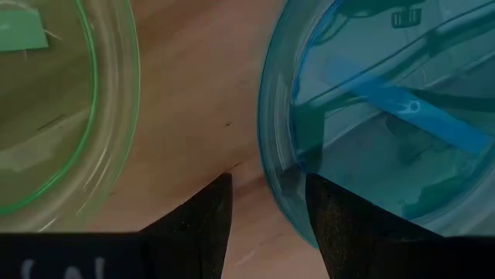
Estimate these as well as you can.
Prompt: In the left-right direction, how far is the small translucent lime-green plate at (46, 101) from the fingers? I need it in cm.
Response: left: 8.1 centimetres

